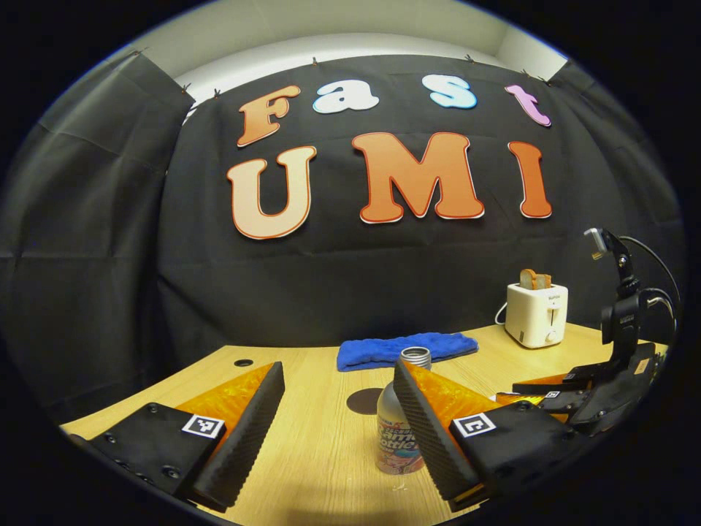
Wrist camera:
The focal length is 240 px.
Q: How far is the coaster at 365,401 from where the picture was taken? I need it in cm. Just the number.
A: 33.6
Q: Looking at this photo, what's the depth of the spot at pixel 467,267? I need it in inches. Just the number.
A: 24.0
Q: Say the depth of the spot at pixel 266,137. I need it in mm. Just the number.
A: 645
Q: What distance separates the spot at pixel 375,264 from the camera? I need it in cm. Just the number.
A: 61.3
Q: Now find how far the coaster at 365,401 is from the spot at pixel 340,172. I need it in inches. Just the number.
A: 24.3
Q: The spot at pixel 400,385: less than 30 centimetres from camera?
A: Yes.
